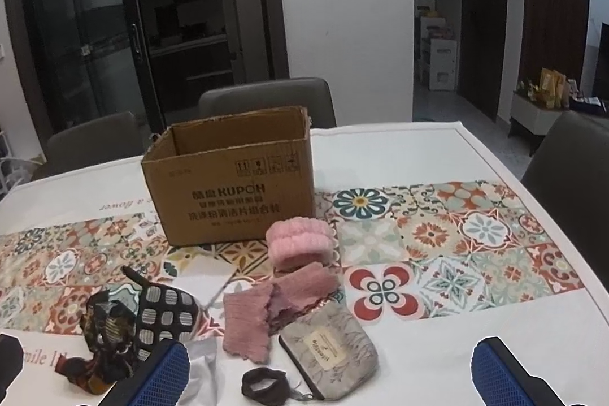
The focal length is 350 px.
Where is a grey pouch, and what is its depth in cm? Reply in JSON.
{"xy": [326, 343], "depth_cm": 35.0}
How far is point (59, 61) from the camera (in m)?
1.33
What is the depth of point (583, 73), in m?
2.10
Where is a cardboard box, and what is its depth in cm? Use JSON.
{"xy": [226, 177], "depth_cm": 43.4}
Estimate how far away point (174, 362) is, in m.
0.10
